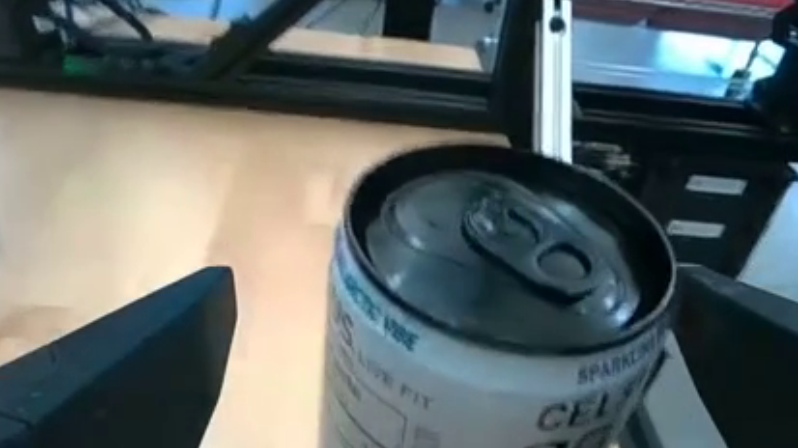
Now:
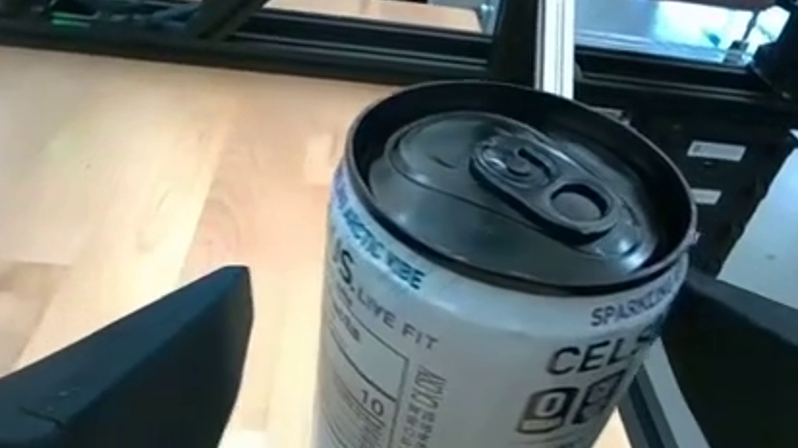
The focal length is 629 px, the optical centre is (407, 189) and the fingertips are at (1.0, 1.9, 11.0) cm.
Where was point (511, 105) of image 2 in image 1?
[501, 165]
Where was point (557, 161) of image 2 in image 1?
[545, 221]
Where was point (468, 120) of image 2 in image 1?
[460, 181]
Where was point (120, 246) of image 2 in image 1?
[127, 289]
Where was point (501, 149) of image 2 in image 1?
[491, 211]
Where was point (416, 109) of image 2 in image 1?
[410, 170]
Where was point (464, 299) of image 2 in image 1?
[456, 361]
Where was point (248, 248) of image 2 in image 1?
[251, 292]
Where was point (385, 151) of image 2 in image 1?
[381, 214]
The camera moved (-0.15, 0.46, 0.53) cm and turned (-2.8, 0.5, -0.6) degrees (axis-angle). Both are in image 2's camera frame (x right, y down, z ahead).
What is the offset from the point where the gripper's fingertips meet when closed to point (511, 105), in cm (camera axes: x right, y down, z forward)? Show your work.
In image 1: (501, 165)
Lens distortion: small
Corrected for the turn = (501, 165) rotated by (2.8, -0.5, 0.6) degrees = (496, 135)
Disparity in y = 135 - 105 = 30 px
Pixels from centre = 135 - 189 = -54 px
Depth = (focal length · move down - pixels from centre · move ahead) / disparity = (629 · 0.46 - (-54) · 0.53) / 30 = (289.34 - (-28.62)) / 30 = 317.96 / 30 = 10.6 cm
Right of the camera = (x - centre x) · depth / focal length = (511 - 407) · 10.6 / 629 = 1.8 cm
Down from the camera = (y - centre y) · depth / focal length = (105 - 189) · 10.6 / 629 = -1.4 cm
Offset = (right, down, depth) - fingertips = (1.8, -1.4, 10.6) - (1.0, 1.9, 11.0) = (0.8, -3.3, -0.4) cm
Would closing now pinch that exact spot? no
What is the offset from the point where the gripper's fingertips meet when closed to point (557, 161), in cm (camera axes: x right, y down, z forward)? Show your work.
In image 1: (545, 221)
Lens distortion: small
Corrected for the turn = (545, 221) rotated by (2.8, -0.5, 0.6) degrees = (539, 192)
Disparity in y = 192 - 161 = 31 px
Pixels from centre = 192 - 189 = 3 px
Depth = (focal length · move down - pixels from centre · move ahead) / disparity = (629 · 0.46 - 3 · 0.53) / 31 = (289.34 - 1.59) / 31 = 287.75 / 31 = 9.3 cm
Right of the camera = (x - centre x) · depth / focal length = (557 - 407) · 9.3 / 629 = 2.2 cm
Down from the camera = (y - centre y) · depth / focal length = (161 - 189) · 9.3 / 629 = -0.4 cm
Offset = (right, down, depth) - fingertips = (2.2, -0.4, 9.3) - (1.0, 1.9, 11.0) = (1.2, -2.3, -1.7) cm
Would closing now pinch that exact spot? no
